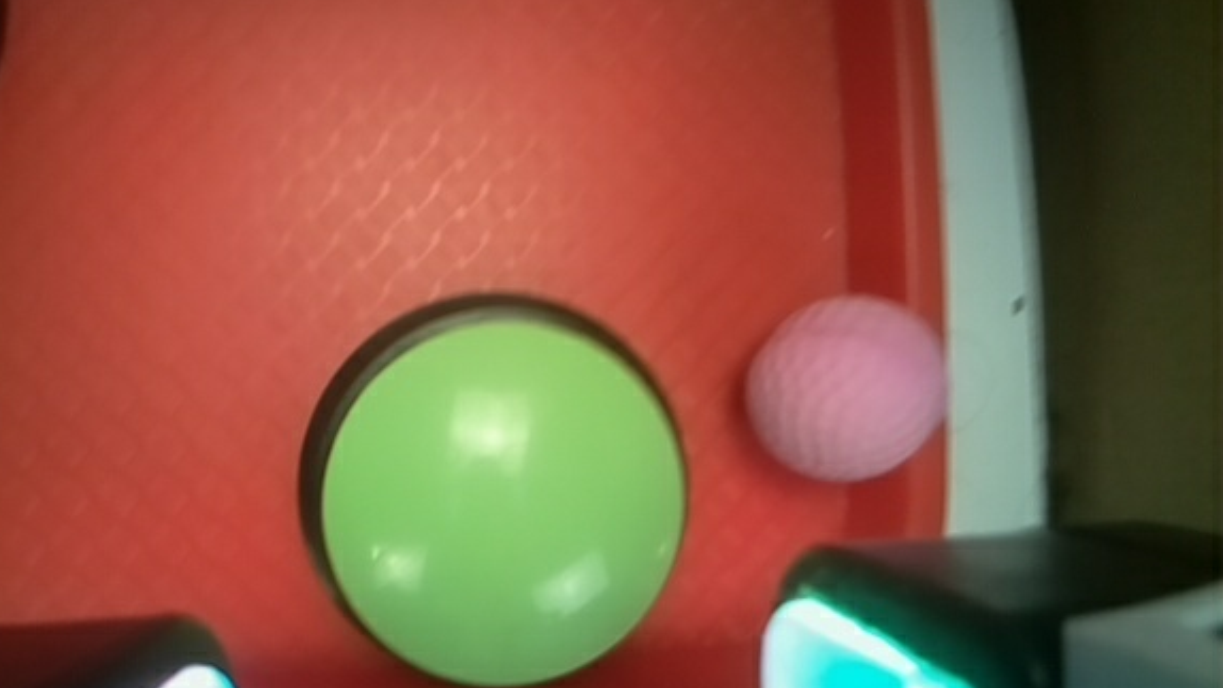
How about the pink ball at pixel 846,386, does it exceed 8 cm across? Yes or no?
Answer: no
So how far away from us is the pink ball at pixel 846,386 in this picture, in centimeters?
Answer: 14.3 cm
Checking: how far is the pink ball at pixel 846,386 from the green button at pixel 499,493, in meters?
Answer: 0.075 m
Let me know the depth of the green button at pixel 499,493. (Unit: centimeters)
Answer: 13.6 cm
